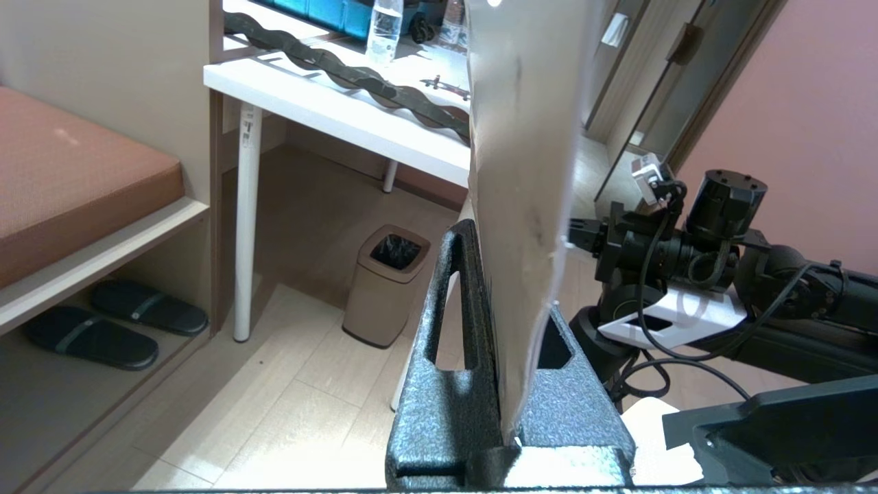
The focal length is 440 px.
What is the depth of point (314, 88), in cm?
81.8
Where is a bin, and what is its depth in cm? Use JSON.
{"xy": [383, 284], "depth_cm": 117.7}
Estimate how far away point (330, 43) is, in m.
1.060
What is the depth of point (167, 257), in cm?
104.6
